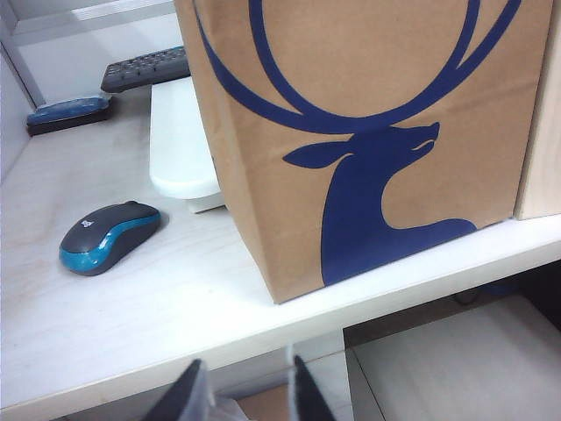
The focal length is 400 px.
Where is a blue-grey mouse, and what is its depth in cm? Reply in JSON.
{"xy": [109, 236], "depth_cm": 34.6}
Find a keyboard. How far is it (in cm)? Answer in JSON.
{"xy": [145, 68], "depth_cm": 61.4}
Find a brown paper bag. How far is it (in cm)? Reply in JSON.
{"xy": [367, 131], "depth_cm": 23.7}
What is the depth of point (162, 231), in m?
0.391
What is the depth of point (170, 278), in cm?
33.5
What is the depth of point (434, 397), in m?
0.841
